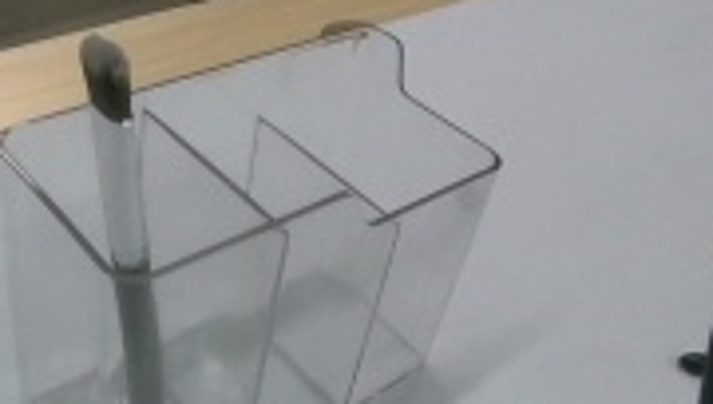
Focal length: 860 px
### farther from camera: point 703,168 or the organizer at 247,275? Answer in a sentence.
Checking point 703,168 against the organizer at 247,275, the farther from the camera turns out to be point 703,168.

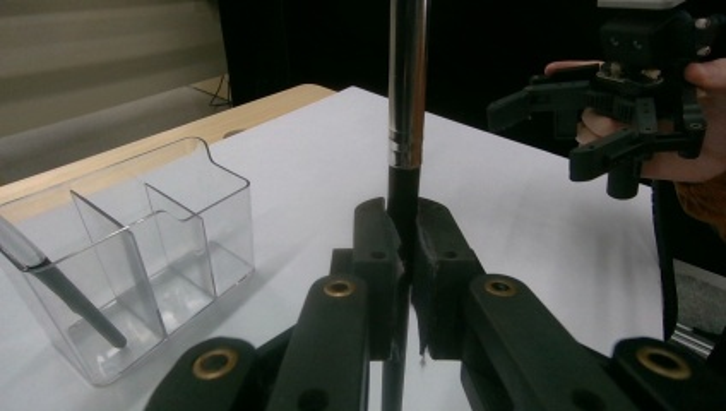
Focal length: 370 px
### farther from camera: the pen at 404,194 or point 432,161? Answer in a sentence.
Checking the pen at 404,194 against point 432,161, the farther from the camera turns out to be point 432,161.

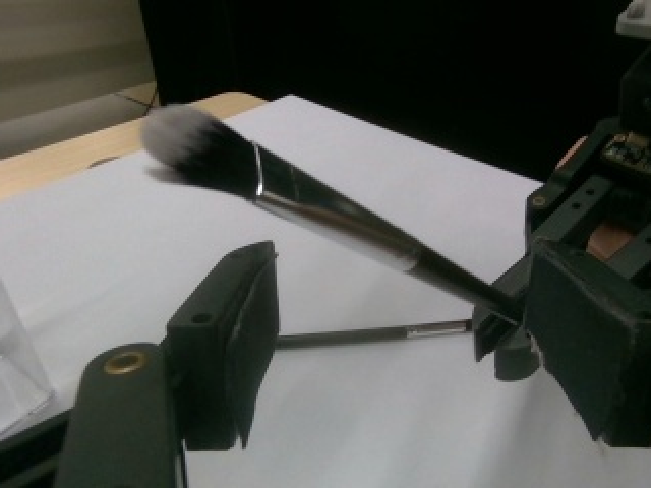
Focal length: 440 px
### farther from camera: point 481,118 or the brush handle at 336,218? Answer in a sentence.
Checking point 481,118 against the brush handle at 336,218, the farther from the camera turns out to be point 481,118.

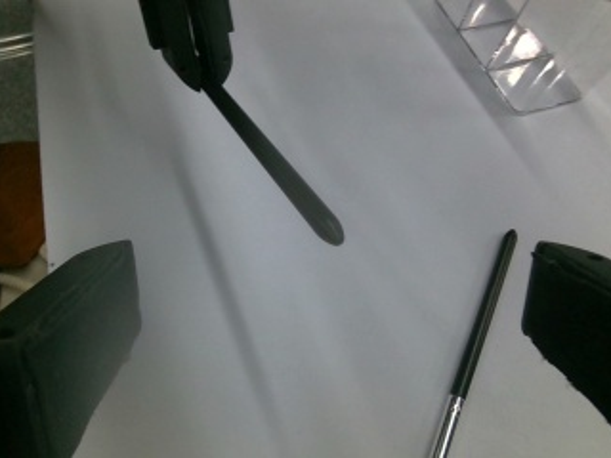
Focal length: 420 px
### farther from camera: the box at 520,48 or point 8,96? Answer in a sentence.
Checking the box at 520,48 against point 8,96, the farther from the camera turns out to be point 8,96.

